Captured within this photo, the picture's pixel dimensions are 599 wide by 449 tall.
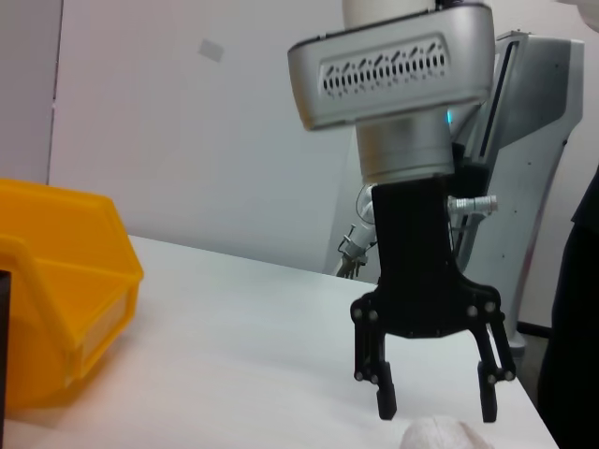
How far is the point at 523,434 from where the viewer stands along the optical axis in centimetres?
46.0

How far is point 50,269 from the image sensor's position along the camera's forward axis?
1.536 ft

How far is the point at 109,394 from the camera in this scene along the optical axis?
41.1cm

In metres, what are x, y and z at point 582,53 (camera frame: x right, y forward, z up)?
(0.947, 1.883, 0.567)

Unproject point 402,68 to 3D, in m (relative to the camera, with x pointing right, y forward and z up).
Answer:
(0.056, 0.295, 0.081)

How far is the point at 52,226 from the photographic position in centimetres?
46.2

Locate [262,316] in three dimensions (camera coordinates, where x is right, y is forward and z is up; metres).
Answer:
(-0.032, 0.594, -0.094)

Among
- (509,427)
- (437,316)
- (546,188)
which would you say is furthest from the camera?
(546,188)

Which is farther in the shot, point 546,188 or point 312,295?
point 546,188

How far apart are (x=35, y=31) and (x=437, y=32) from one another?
0.580 meters

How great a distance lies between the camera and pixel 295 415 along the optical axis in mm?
427

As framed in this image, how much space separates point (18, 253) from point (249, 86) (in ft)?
1.603

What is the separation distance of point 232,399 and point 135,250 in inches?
13.83

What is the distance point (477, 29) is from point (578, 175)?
2837mm

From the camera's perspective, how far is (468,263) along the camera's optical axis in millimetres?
2077

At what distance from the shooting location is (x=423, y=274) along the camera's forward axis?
0.354 m

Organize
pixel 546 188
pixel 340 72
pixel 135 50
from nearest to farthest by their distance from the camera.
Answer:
pixel 340 72 < pixel 135 50 < pixel 546 188

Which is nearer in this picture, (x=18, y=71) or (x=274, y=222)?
(x=18, y=71)

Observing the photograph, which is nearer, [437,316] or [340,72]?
[340,72]

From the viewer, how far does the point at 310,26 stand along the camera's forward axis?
0.743 meters

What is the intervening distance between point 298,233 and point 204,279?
18.7 cm

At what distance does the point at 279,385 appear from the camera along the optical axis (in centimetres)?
46.4

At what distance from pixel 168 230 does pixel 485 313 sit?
546mm
